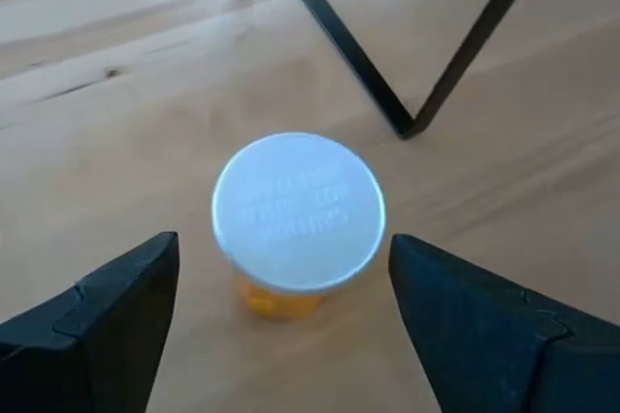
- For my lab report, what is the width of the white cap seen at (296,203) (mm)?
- Around 44 mm.
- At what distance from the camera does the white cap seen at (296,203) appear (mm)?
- Around 109 mm.
